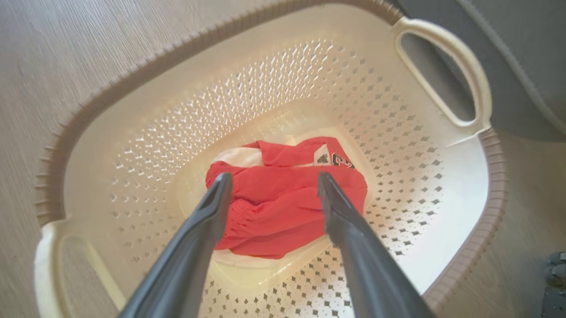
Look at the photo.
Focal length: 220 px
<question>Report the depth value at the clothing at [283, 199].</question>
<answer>about 21.4 centimetres</answer>
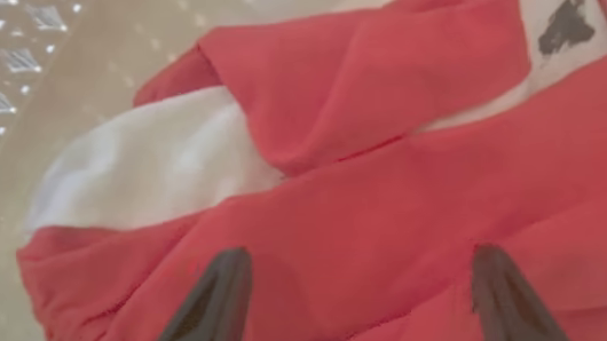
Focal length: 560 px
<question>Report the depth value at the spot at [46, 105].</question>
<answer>about 15.8 centimetres</answer>
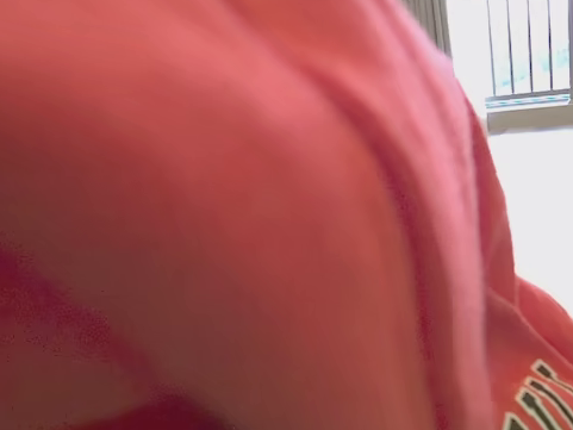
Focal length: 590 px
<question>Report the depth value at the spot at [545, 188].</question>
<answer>about 215.8 centimetres</answer>
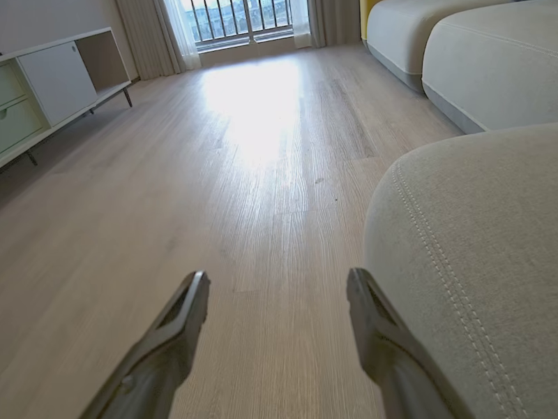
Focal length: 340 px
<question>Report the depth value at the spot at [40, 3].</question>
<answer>about 210.7 centimetres</answer>
